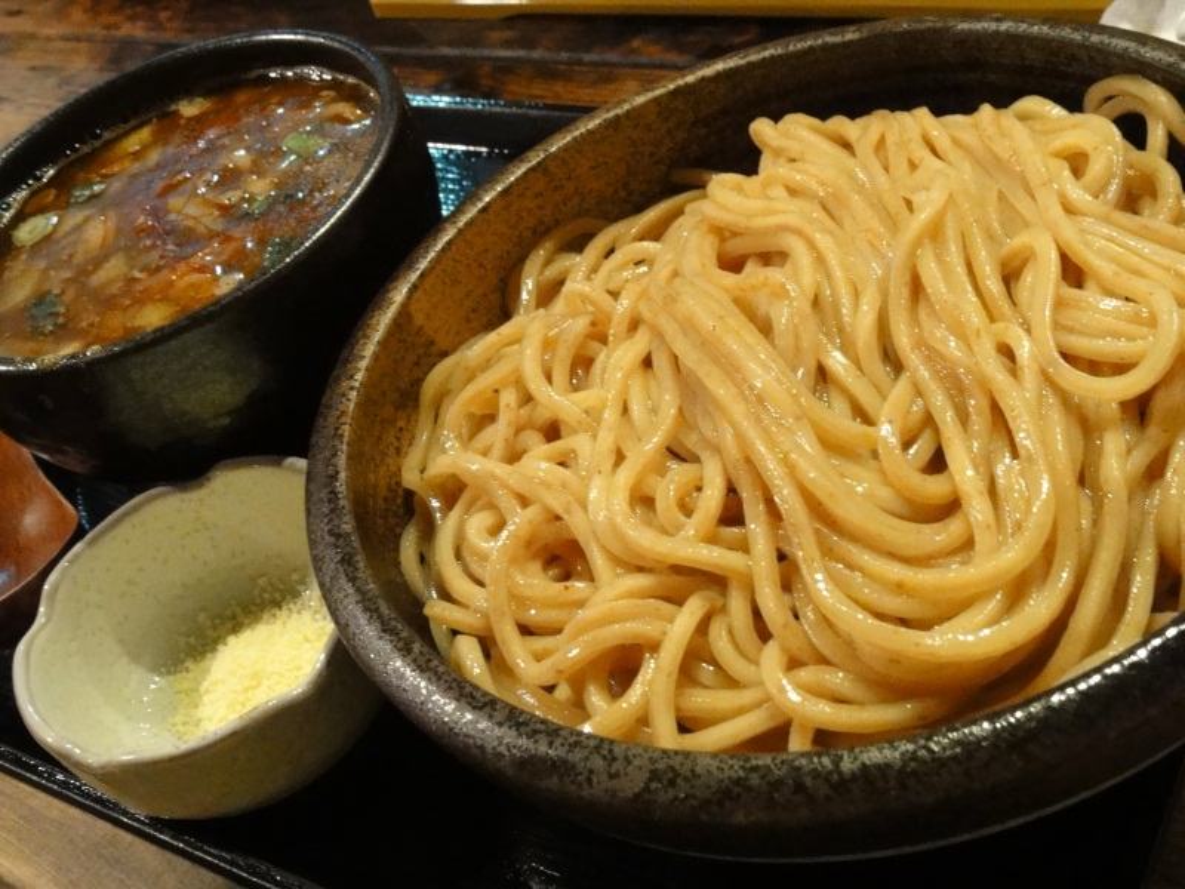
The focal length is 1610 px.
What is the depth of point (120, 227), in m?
0.407
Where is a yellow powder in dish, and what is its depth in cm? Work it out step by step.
Location: (248, 657)
Edge pixels: (169, 723), (320, 597)
Size in pixels = √((320 − 169)² + (723 − 597)²) = 197 px
Actual size ≈ 4.4 cm
Distance = focal length × actual size / size in pixels = 1610 × 4.4 / 197 = 36.0 cm
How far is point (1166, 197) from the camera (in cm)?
32.8
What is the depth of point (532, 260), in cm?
38.5
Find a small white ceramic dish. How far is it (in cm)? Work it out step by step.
Location: (150, 630)
Edge pixels: (153, 814), (215, 467)
Size in pixels = √((215 − 153)² + (814 − 467)²) = 352 px
Actual size ≈ 7.8 cm
Distance = focal length × actual size / size in pixels = 1610 × 7.8 / 352 = 35.7 cm
